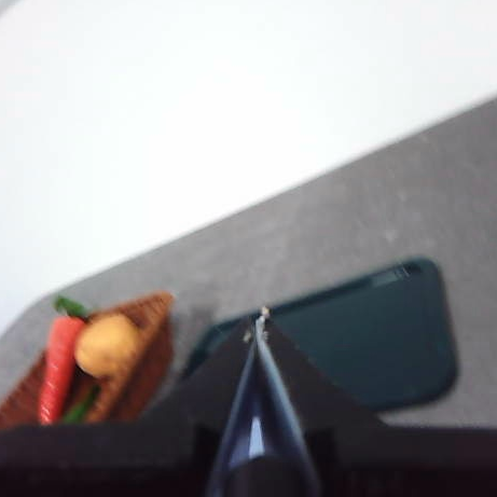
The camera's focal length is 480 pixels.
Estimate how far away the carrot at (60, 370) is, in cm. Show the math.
Actual size ≈ 3.0 cm
Endpoints: (46, 367), (72, 373)
Size in pixels = √((72 − 46)² + (373 − 367)²) = 27 px
Depth = focal length × actual size ÷ size in pixels = 480 × 3.0 ÷ 27 = 53.3 cm
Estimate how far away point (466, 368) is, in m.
0.339
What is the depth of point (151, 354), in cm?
50.5
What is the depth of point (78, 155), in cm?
88.4
